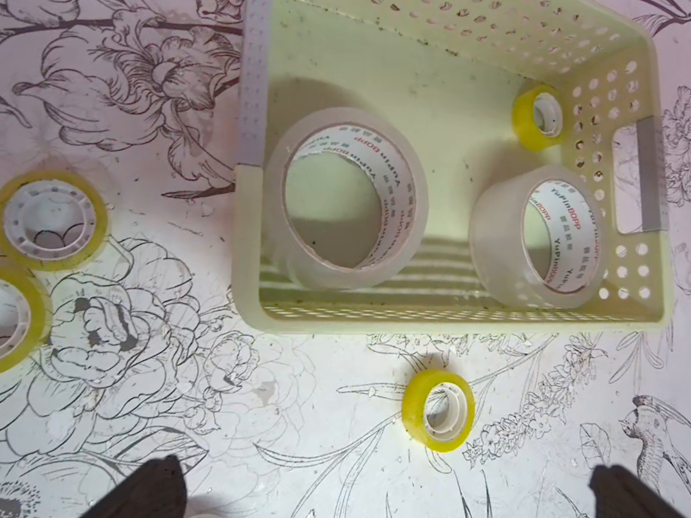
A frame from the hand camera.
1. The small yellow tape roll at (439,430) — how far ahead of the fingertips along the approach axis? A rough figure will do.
~15 cm
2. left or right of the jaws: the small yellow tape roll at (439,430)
right
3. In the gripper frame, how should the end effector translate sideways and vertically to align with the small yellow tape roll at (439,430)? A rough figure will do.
right by 4 cm / down by 15 cm
